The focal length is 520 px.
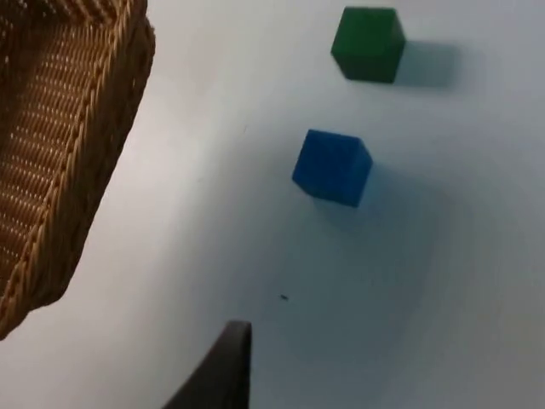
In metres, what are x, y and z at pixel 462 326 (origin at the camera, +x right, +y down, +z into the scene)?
(0.149, 0.084, 0.409)

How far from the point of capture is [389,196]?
0.47m

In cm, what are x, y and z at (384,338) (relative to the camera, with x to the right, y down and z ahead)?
(9.3, 9.8, 42.9)

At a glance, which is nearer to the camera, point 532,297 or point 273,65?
point 532,297

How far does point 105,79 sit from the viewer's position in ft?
1.16

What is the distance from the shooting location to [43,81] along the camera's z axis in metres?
0.43

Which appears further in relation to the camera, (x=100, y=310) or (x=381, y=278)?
(x=100, y=310)

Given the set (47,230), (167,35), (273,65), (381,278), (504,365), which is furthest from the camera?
(167,35)

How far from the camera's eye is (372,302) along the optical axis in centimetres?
44.2

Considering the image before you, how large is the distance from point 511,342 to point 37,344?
0.48 metres

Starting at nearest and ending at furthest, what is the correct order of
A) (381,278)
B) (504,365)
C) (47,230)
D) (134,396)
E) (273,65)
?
(47,230) → (504,365) → (381,278) → (134,396) → (273,65)

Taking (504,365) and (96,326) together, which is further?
(96,326)

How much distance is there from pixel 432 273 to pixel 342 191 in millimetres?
100

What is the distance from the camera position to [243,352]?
0.10 m

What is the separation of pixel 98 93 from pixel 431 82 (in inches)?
11.80

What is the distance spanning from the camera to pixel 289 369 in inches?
17.85

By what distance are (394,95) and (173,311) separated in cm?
30.2

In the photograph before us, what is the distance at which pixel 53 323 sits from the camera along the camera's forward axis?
0.58 metres

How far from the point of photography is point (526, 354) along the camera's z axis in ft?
1.27

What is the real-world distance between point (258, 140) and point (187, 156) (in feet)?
0.28

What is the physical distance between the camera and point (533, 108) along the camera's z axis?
0.44 m

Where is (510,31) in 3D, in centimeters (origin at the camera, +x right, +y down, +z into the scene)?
(21.5, -17.0, 47.1)

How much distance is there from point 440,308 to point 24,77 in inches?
15.51
